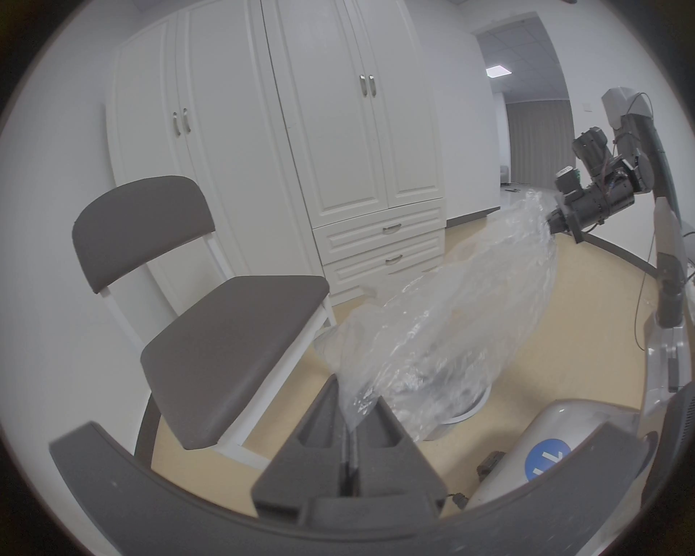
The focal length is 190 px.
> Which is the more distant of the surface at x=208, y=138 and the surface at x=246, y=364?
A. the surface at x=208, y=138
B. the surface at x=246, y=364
A. the surface at x=208, y=138
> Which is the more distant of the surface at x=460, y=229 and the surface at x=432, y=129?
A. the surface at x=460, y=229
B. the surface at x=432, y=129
A. the surface at x=460, y=229
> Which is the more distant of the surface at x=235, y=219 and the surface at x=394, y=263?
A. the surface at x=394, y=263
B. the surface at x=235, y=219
A. the surface at x=394, y=263
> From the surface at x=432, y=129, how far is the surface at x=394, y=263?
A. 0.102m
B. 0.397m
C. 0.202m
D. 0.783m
D. 0.783m
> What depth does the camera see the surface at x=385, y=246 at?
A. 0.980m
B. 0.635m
A. 0.980m
